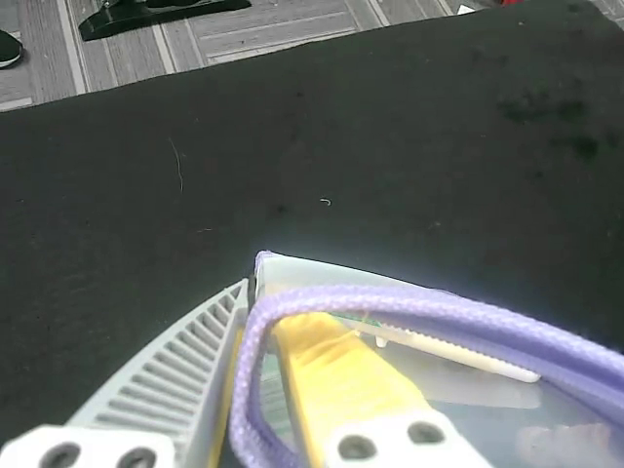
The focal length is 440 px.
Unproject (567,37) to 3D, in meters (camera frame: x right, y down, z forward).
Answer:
(0.205, -0.146, 0.341)

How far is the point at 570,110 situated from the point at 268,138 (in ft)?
0.714

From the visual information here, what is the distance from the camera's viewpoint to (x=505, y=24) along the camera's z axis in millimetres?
339

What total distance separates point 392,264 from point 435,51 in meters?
0.166

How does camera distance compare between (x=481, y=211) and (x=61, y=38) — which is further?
(x=61, y=38)

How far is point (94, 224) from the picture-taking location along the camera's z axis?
0.868 feet

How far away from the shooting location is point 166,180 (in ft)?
0.911

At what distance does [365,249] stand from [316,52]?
0.148m

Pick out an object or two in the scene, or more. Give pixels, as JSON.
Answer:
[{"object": "purple cord", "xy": [409, 312]}, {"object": "clear pouch", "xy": [468, 391]}]

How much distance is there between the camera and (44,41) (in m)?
1.108

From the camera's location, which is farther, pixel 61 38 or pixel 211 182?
pixel 61 38

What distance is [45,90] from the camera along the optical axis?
106.5 cm

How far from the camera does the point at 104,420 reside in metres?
0.080

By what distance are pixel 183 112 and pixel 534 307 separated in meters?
0.252

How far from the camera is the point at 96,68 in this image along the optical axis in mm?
1110

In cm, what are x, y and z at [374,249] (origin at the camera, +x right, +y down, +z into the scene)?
(4.6, 1.3, 27.6)

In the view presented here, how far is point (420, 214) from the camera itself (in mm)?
284

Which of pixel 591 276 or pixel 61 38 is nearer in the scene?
pixel 591 276
